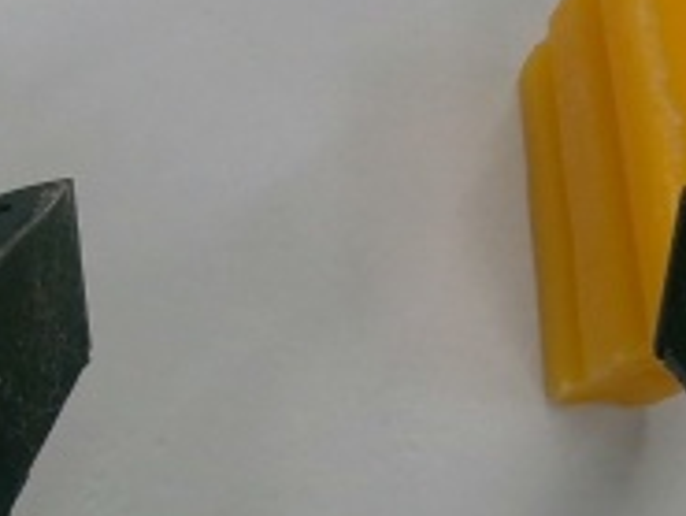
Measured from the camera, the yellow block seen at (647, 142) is 6.8 inches away.
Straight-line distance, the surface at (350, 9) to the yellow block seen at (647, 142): 4.7 inches.
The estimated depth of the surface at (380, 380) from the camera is 8.2 inches.
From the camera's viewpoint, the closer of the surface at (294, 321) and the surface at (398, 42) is the surface at (294, 321).
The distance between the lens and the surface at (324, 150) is 9.3 inches.
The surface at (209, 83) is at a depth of 9.4 inches.
